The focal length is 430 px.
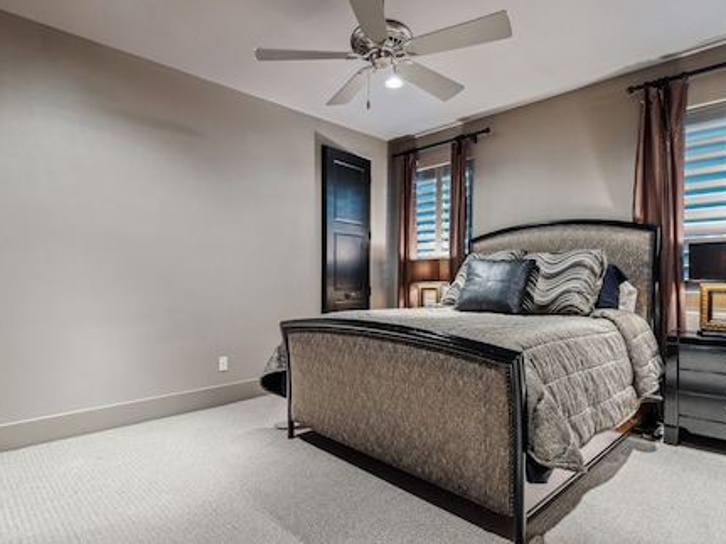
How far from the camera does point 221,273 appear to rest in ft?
12.5

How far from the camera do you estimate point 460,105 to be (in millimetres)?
4327

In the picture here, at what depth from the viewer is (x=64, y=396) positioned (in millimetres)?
2919

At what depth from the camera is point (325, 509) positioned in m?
1.98

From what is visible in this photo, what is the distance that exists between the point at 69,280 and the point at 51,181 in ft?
2.21

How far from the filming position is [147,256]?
11.0 feet

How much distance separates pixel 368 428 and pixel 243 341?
76.1 inches

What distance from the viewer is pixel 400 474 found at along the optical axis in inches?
93.7

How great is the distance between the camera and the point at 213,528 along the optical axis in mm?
1827

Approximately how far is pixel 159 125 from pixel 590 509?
12.5 feet

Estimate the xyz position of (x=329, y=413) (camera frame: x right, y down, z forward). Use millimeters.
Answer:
(-211, 889, 2646)

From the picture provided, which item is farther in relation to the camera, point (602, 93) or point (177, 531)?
point (602, 93)

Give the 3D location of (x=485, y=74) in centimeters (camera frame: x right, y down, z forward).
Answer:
(100, -159, 367)

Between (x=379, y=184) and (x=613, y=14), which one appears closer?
(x=613, y=14)

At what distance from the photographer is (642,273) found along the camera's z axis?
3.32 meters

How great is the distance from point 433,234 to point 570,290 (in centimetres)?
216

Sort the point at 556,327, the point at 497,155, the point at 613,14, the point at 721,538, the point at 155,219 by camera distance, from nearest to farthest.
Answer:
the point at 721,538 < the point at 556,327 < the point at 613,14 < the point at 155,219 < the point at 497,155

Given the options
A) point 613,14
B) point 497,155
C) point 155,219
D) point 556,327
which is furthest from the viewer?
point 497,155

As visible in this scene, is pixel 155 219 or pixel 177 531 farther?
pixel 155 219

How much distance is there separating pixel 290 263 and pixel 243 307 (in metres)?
0.68

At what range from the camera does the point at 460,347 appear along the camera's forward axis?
73.8 inches

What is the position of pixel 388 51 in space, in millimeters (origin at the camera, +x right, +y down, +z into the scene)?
(141, -1242, 2565)

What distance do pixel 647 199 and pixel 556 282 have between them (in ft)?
3.46
